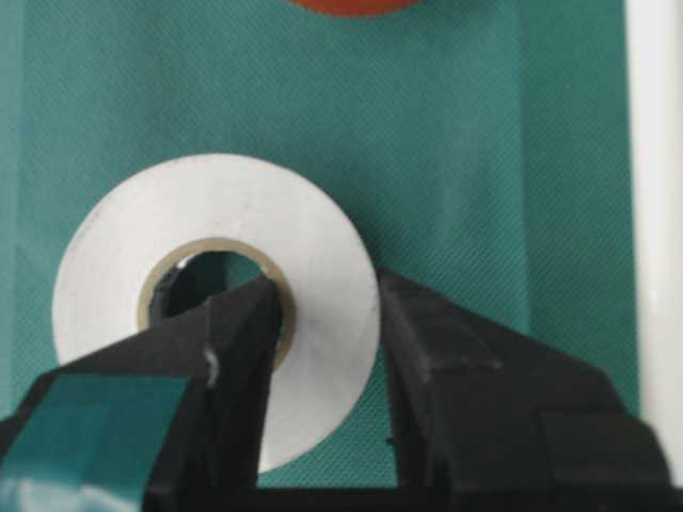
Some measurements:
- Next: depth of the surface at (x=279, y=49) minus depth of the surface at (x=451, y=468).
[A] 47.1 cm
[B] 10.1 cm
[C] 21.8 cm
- B
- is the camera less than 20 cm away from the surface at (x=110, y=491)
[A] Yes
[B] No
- A
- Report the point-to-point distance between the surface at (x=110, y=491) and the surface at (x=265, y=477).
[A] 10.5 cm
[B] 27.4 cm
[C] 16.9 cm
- A
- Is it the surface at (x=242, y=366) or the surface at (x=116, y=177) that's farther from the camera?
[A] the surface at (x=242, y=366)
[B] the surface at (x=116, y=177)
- B
